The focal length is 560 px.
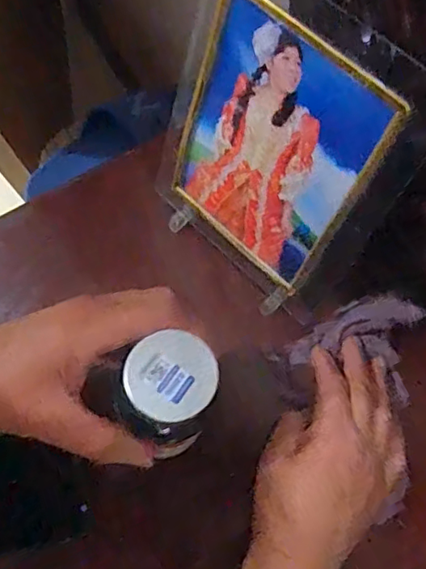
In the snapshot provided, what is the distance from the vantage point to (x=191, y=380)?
0.285 meters

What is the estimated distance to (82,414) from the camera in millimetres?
300

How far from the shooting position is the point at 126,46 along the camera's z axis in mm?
636

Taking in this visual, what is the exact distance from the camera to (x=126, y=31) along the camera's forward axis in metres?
0.610

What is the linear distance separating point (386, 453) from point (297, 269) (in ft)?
0.463

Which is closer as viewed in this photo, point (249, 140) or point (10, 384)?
point (10, 384)

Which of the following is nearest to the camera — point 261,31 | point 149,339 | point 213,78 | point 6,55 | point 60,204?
point 149,339

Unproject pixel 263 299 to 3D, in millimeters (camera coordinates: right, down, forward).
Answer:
(41, 11, 452)

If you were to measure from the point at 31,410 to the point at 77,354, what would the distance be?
36 mm

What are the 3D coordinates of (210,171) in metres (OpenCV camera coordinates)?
(-0.002, -0.088, 0.434)

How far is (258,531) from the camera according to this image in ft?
1.134

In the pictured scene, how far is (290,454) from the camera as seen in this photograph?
1.181 ft

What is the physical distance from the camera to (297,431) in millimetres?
367

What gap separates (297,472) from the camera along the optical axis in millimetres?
353

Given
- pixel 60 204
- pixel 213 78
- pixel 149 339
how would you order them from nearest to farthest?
pixel 149 339 < pixel 213 78 < pixel 60 204

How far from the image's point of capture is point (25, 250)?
0.502m

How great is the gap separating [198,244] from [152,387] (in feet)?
0.711

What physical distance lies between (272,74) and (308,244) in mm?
122

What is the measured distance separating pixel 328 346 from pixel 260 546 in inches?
6.13

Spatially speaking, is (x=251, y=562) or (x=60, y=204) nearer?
(x=251, y=562)

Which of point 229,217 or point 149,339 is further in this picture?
point 229,217

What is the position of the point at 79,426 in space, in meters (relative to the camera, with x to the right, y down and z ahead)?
(-0.069, 0.073, 0.300)
